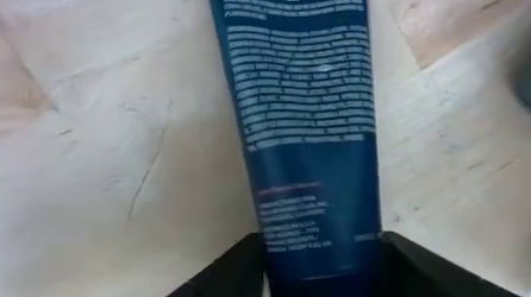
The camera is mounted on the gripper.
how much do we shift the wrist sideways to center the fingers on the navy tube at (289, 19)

left 0.4 in

